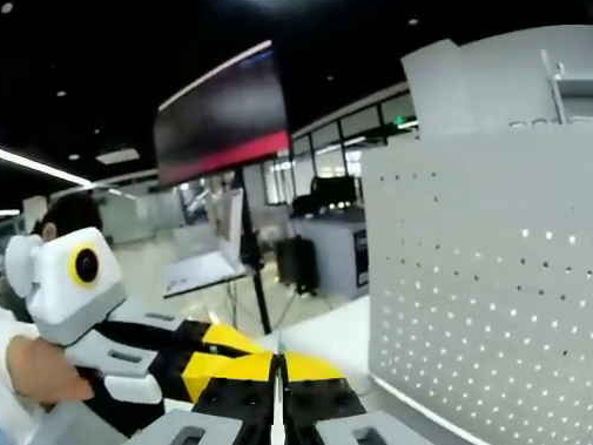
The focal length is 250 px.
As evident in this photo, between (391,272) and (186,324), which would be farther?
(391,272)

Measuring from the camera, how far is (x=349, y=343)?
481 mm

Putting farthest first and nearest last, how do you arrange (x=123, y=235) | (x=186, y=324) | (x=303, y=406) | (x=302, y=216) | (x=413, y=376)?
1. (x=123, y=235)
2. (x=302, y=216)
3. (x=413, y=376)
4. (x=186, y=324)
5. (x=303, y=406)

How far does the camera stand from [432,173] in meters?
0.232

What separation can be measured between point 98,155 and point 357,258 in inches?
193.69

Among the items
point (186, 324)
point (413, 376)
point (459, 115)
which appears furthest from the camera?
point (459, 115)

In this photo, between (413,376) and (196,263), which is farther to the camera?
(196,263)

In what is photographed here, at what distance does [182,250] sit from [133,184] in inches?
98.73

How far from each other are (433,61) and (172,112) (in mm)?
2722

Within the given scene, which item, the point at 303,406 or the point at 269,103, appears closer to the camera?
the point at 303,406

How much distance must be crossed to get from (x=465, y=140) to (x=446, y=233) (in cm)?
9.8

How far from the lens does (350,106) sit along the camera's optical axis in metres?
4.000

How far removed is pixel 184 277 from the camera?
737 millimetres

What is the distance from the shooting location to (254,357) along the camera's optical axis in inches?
3.68

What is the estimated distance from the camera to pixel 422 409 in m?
0.261

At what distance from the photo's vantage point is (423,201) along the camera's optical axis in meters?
0.250

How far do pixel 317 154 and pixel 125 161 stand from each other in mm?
4369

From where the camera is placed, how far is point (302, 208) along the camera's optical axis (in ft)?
9.594

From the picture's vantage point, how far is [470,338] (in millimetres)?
203

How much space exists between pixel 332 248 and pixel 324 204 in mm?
672

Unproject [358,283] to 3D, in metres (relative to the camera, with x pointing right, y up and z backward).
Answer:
(0.614, -0.589, -2.331)

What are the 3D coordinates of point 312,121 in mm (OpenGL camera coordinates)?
(357, 2062, -4786)

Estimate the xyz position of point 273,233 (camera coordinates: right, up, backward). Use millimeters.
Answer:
(-474, -214, -5022)
